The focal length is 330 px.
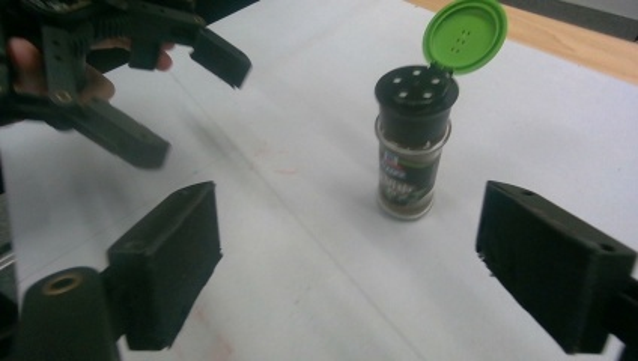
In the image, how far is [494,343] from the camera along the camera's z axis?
183 millimetres

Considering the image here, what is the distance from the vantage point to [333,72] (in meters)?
0.354

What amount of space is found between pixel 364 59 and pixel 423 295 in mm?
259

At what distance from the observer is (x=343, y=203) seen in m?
0.254

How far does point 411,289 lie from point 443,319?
24 millimetres

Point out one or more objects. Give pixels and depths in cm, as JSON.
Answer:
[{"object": "spice jar", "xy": [413, 142], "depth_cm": 17.1}]

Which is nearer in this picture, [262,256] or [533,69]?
[262,256]

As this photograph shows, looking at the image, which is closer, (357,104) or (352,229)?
(352,229)

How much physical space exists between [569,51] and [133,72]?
1.651ft

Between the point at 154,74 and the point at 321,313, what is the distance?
354 mm

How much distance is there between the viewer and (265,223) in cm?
25.4

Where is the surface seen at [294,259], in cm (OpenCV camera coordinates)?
(-1.7, 5.6, 23.2)

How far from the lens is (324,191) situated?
26.3 centimetres

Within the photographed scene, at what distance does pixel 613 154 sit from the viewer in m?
0.242

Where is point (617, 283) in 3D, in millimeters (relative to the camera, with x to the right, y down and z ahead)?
(59, 20, 64)

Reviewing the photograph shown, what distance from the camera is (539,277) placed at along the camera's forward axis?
0.076 metres

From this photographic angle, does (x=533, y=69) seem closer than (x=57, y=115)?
No

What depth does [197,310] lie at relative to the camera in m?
0.220
